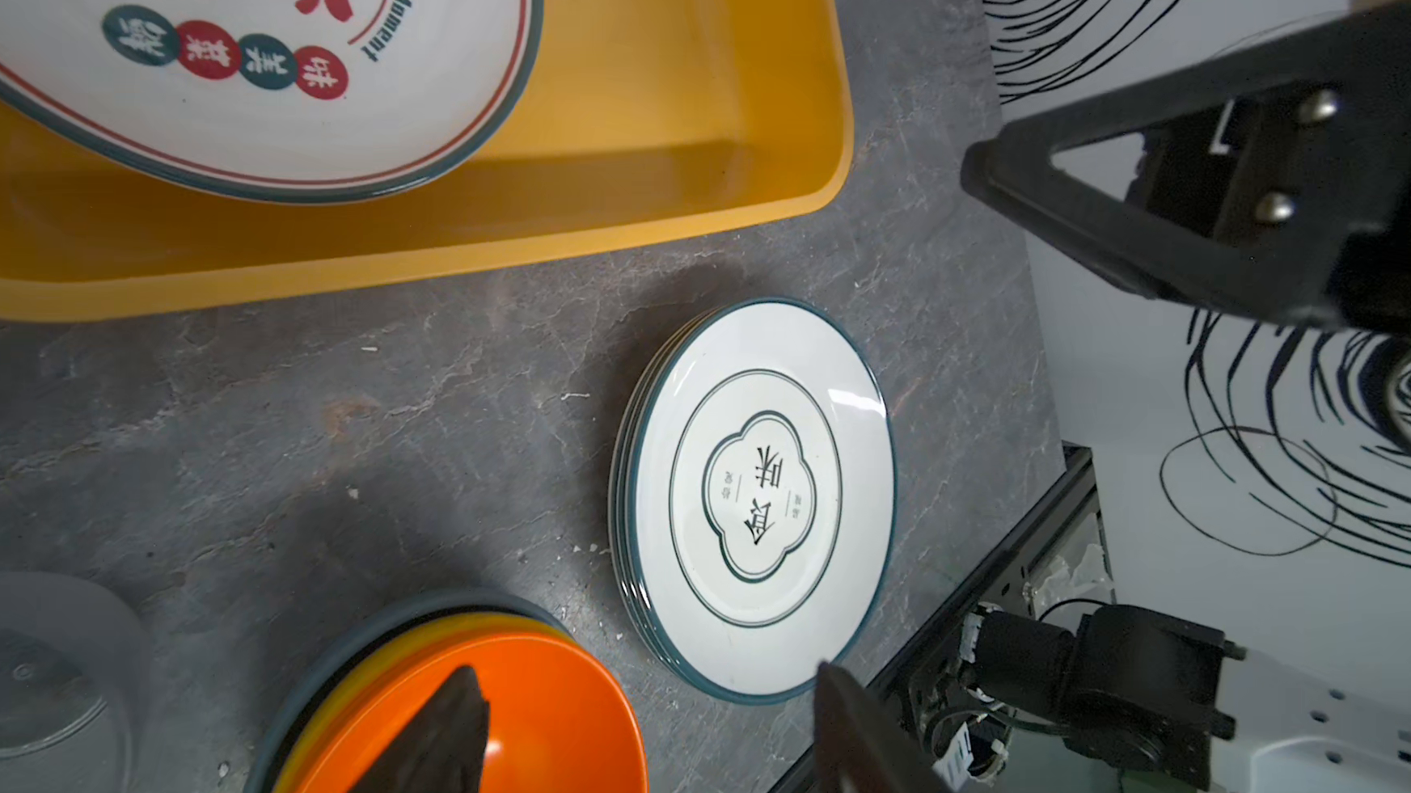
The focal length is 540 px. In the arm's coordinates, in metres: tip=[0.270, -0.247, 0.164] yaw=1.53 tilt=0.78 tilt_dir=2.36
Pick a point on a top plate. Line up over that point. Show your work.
Top plate: pixel (276, 42)
Going straight down, the gripper lands at: (432, 539)
Offset right in the image ≈ -0.060 m
Offset up in the image ≈ 0.170 m
Image right, in the arm's axes = (cos(yaw), sin(yaw)) = (cos(1.53), sin(1.53)) = (0.041, 0.999)
Image up, in the arm's axes = (-sin(yaw), cos(yaw)) = (-0.999, 0.041)
Move = offset right × image right + offset up × image up = -0.060 × (0.041, 0.999) + 0.170 × (-0.999, 0.041) = (-0.172, -0.053) m
Target = tip + move = (0.270, -0.247) + (-0.172, -0.053) = (0.098, -0.300) m
Distance to move = √((-0.172)² + (-0.053)²) = 0.180 m
Lined up before the move (within 0.02 m)? 0.180 ≥ 0.02, so no
